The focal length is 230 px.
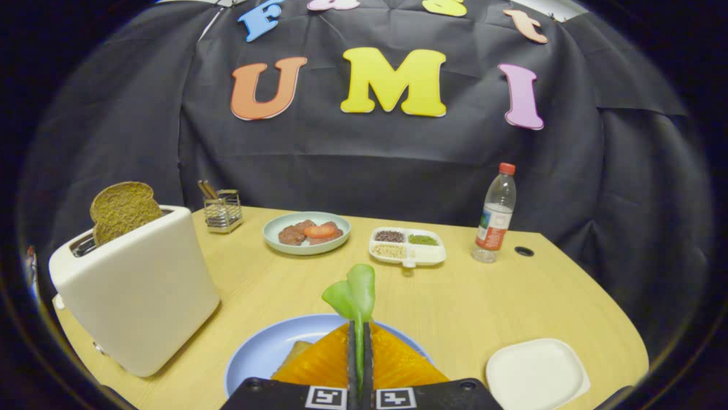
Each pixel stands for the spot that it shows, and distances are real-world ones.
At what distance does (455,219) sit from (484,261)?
34.6 cm

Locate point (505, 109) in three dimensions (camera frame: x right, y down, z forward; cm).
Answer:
(48.3, -39.6, 63.1)

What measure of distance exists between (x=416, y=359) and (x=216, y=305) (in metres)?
0.294

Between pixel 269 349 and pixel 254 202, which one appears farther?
pixel 254 202

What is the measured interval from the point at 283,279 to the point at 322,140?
556 mm

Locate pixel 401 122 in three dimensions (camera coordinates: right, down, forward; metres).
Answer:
(0.119, -0.311, 0.711)

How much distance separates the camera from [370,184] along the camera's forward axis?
2.526 feet

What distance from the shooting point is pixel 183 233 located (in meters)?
0.205

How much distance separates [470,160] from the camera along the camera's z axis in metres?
0.706

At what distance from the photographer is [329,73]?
69.2 centimetres

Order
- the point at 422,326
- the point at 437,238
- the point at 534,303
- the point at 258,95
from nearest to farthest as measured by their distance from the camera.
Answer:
the point at 422,326
the point at 534,303
the point at 437,238
the point at 258,95

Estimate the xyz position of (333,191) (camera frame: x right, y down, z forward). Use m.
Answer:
(-0.102, -0.054, 0.789)

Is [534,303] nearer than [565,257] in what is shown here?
Yes

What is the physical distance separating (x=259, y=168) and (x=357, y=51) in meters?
0.612

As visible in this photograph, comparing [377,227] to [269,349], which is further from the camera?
[377,227]

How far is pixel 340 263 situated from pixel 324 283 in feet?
0.232

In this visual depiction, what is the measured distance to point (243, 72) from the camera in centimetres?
69.4

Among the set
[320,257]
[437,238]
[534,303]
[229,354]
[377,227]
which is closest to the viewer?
[229,354]

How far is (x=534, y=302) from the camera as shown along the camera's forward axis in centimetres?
28.8

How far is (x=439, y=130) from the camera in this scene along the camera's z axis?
2.293ft

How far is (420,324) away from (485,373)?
0.405 ft

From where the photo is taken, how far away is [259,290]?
0.318 m

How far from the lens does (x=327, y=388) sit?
5.6 cm
